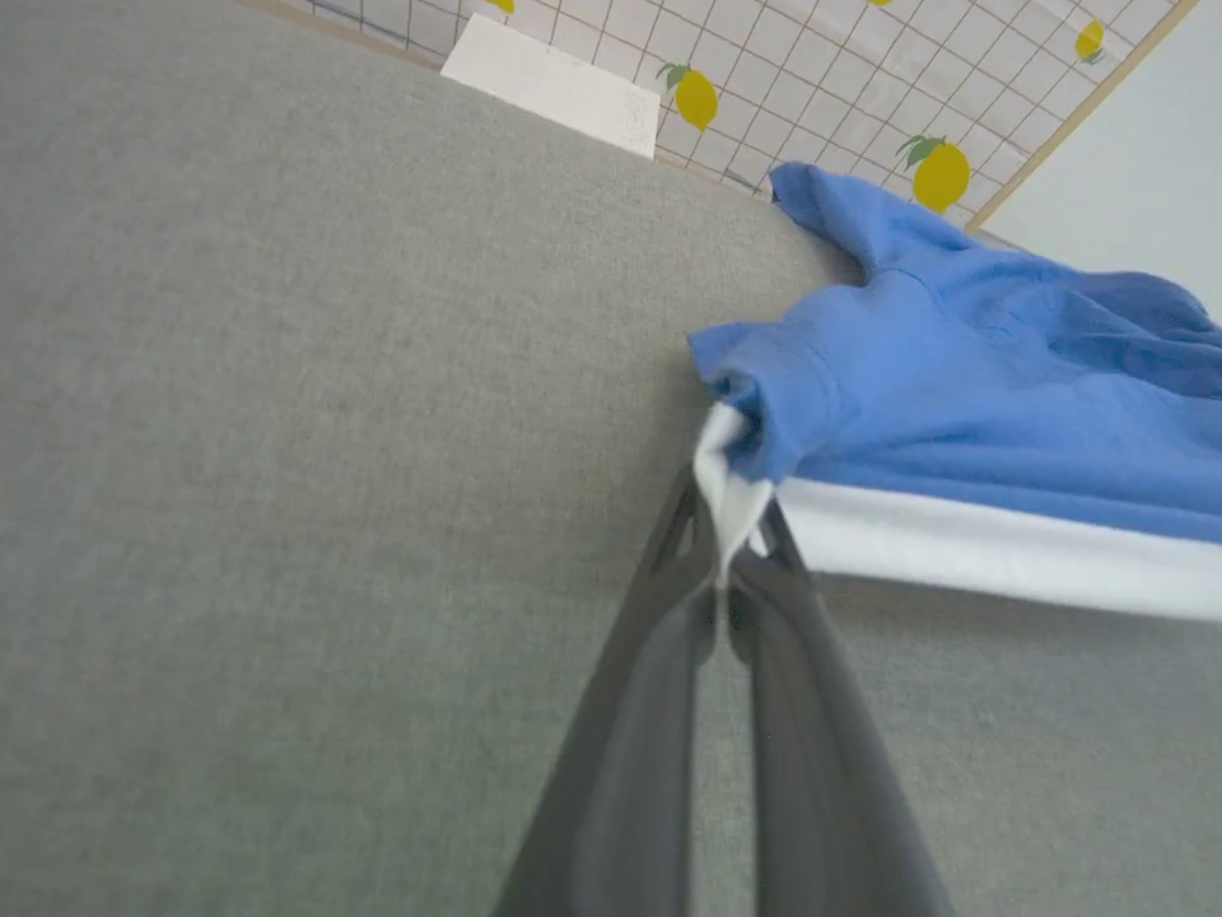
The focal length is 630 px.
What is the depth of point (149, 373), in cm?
15.7
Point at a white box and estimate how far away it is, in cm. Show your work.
Location: (549, 84)
Edges: (456, 43), (657, 127)
Size in the image = sqrt((657 - 456)^2 + (127 - 43)^2) = 218 px
Real size: about 22.3 cm
Depth = focal length * real size / size in the image = 630 * 22.3 / 218 = 64.4 cm
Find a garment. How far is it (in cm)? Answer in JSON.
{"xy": [1032, 409], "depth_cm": 23.4}
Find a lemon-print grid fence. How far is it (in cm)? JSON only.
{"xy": [777, 75], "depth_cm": 72.2}
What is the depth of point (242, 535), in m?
0.146
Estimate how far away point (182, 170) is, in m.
0.195
